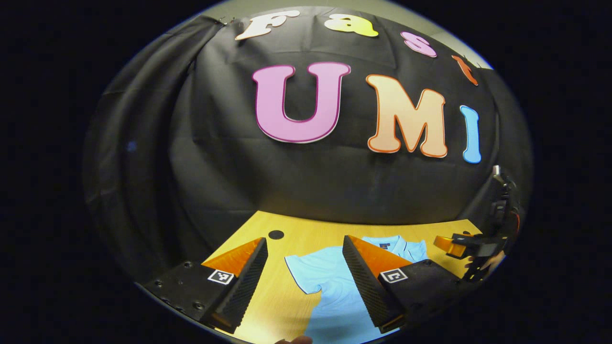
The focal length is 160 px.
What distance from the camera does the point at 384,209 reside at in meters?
0.489

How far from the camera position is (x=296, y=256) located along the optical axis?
1.199 feet

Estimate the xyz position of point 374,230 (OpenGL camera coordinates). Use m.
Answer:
(0.258, -0.239, -0.494)

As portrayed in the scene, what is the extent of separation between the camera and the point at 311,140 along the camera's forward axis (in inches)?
17.06

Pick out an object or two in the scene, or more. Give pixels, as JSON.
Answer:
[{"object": "shirt", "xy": [334, 306]}]

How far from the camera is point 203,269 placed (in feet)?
0.203

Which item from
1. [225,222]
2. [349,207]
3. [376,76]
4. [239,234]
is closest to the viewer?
[376,76]

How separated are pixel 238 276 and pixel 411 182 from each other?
1.788 ft

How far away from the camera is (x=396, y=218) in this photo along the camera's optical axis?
49.5 centimetres

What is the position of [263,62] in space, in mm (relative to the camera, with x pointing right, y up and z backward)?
(-142, 431, -370)

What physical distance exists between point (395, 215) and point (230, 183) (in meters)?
0.644

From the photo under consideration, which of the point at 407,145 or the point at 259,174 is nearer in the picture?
the point at 407,145

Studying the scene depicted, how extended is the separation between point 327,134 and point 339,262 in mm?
406

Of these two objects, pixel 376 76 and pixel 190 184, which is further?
pixel 190 184

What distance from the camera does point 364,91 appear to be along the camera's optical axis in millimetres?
362

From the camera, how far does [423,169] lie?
1.330 feet

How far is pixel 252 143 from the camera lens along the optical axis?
0.459m

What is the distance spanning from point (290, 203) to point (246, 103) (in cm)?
41.7
